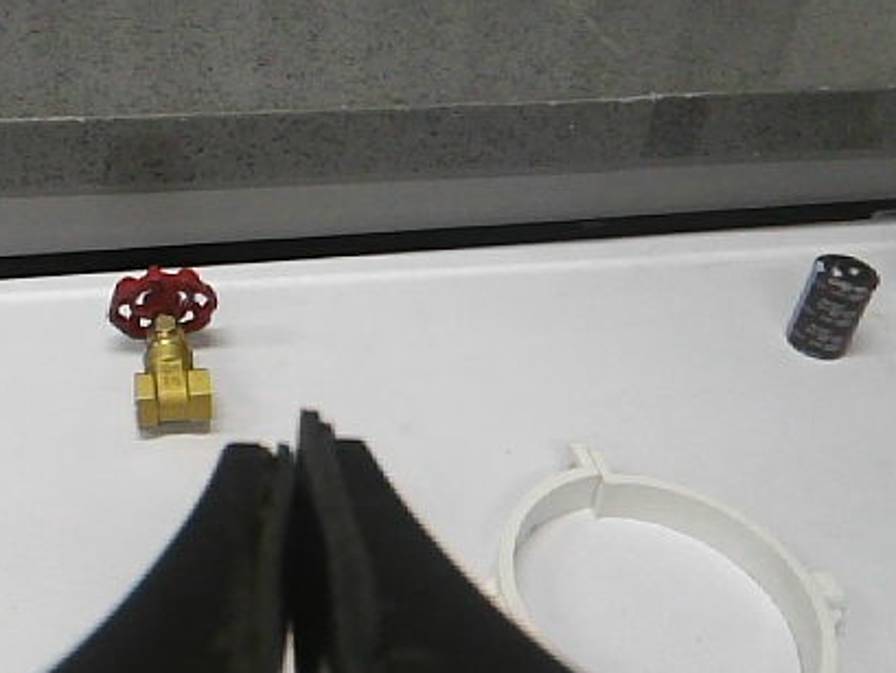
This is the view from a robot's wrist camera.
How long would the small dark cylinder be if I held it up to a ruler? about 0.05 metres
